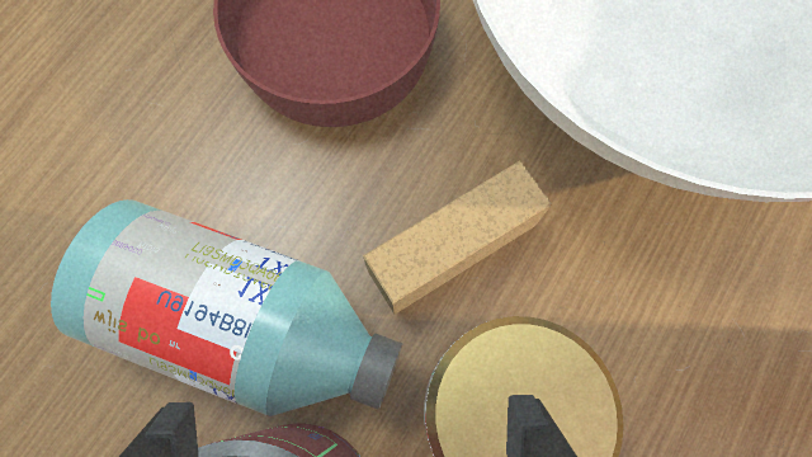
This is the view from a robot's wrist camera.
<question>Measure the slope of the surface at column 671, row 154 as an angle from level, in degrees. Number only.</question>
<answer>44</answer>
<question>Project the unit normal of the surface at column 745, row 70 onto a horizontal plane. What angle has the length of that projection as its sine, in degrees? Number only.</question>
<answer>0</answer>
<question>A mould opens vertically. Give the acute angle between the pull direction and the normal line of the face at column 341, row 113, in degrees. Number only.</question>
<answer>83</answer>
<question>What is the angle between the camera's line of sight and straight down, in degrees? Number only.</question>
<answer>16</answer>
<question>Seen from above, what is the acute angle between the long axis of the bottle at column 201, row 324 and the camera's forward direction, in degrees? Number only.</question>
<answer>70</answer>
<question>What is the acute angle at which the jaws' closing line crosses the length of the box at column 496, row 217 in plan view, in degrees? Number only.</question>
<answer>31</answer>
